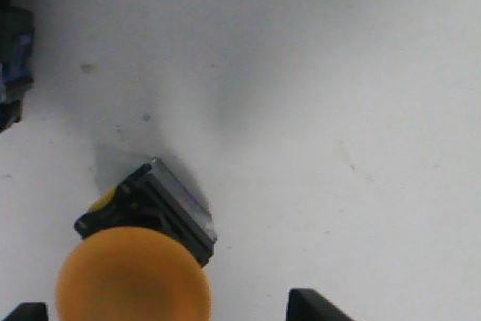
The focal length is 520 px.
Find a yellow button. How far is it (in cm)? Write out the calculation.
Location: (132, 289)
Opposite edges: (57, 300), (210, 300)
Span in the image = 210 − 57 = 153 px
Real span ≈ 3.8 cm
Distance from the camera = focal length × real span / span in the image = 520 × 3.8 / 153 = 12.9 cm
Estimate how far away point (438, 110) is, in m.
0.19
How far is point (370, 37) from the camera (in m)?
0.18
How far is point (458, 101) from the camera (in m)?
0.19
